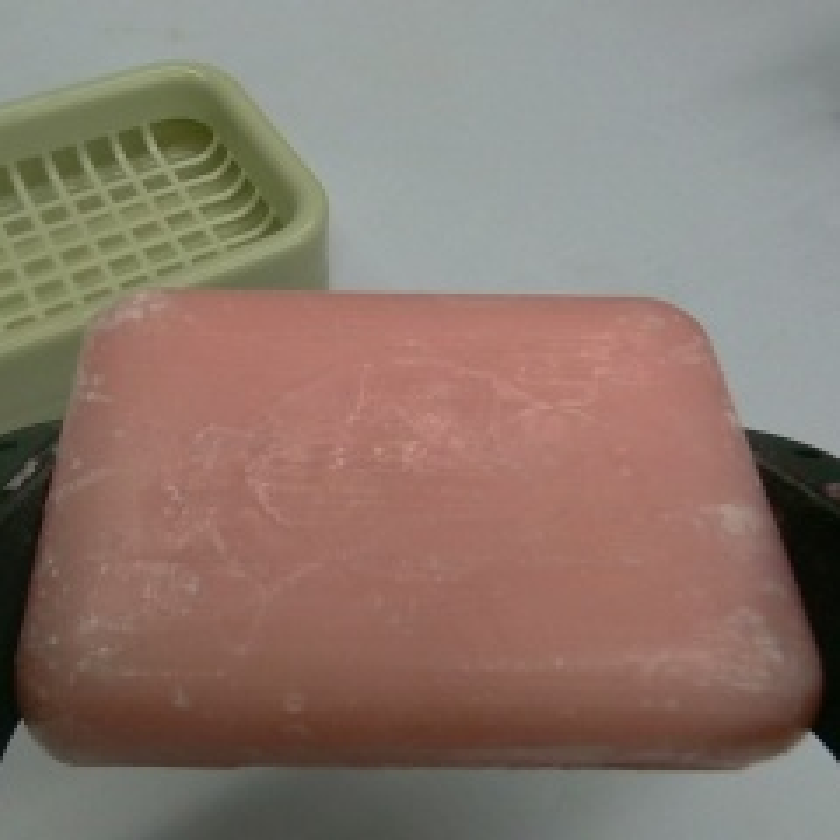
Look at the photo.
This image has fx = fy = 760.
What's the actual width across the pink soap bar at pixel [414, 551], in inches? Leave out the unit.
2
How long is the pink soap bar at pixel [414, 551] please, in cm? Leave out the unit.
7
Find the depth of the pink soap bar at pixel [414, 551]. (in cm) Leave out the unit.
7
